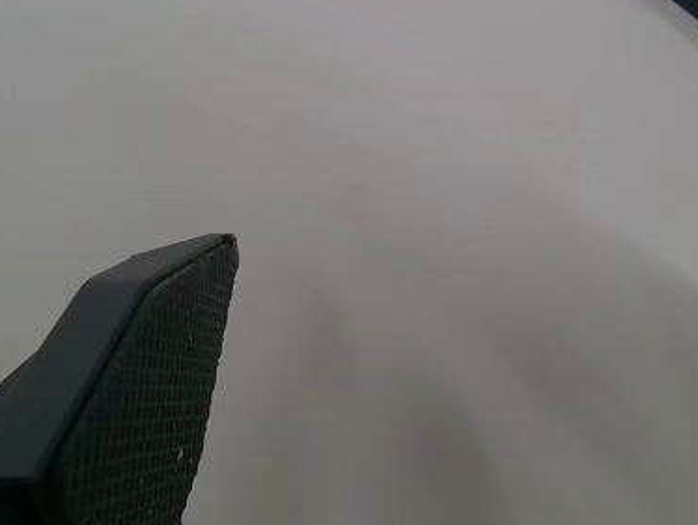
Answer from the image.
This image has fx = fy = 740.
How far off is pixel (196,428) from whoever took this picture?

Around 0.090 m.

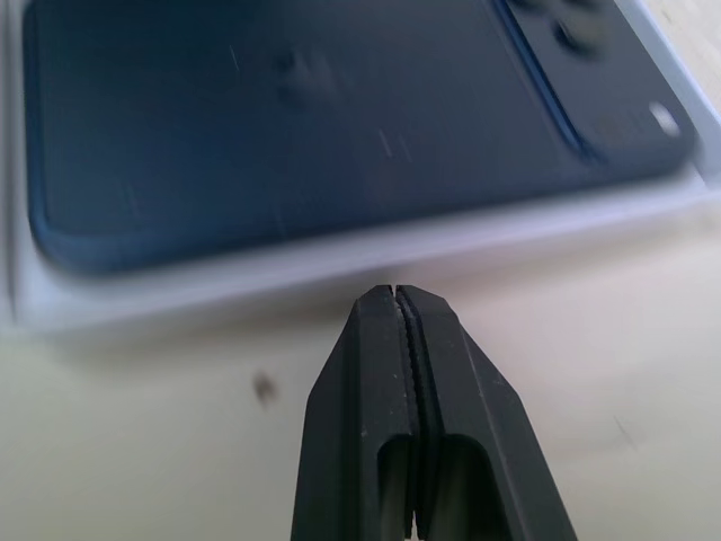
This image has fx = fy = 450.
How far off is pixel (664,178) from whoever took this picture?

Around 0.112 m.

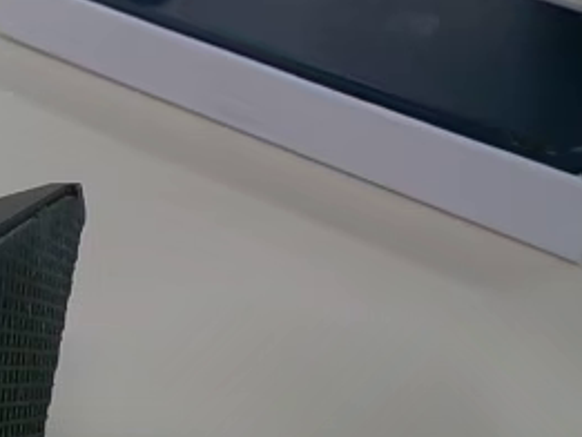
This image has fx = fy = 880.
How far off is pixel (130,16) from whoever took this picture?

Around 0.223 m.

